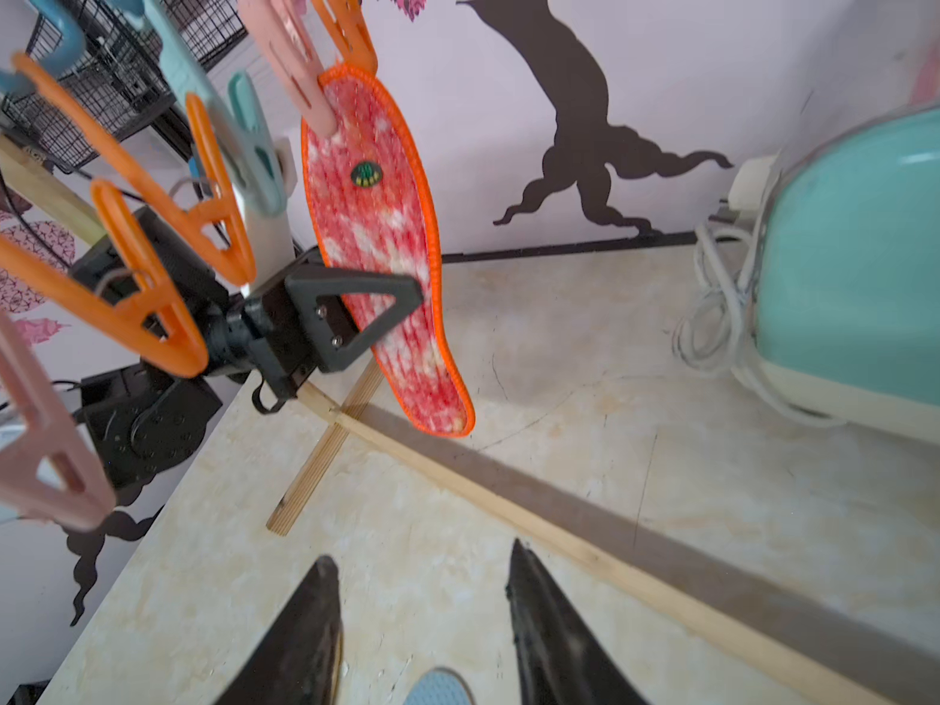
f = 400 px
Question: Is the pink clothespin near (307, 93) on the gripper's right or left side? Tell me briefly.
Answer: Easy: left.

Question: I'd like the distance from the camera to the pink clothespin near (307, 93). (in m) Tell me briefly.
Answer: That's 0.185m.

